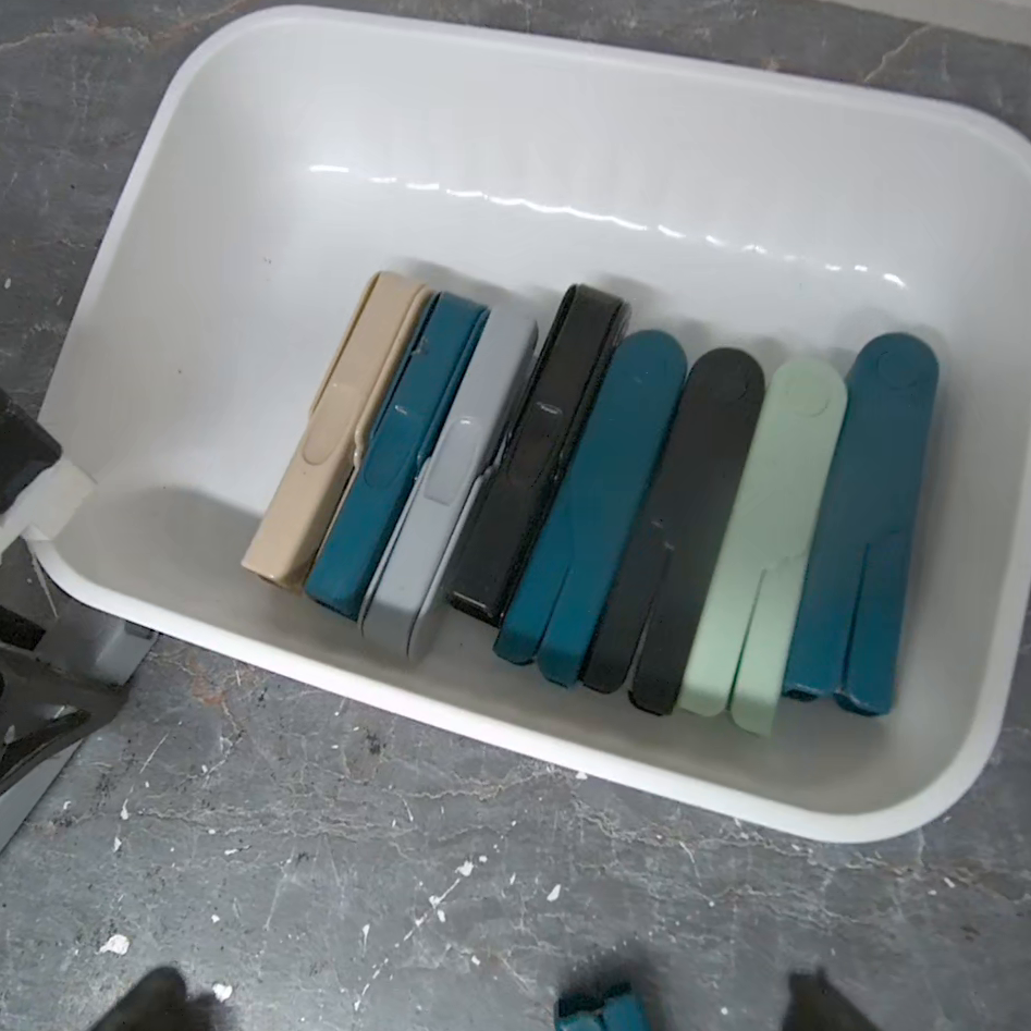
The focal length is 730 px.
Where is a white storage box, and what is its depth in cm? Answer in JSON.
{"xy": [790, 217], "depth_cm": 30.7}
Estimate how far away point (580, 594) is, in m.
0.283
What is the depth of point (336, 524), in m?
0.293
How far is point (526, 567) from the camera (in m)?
0.292
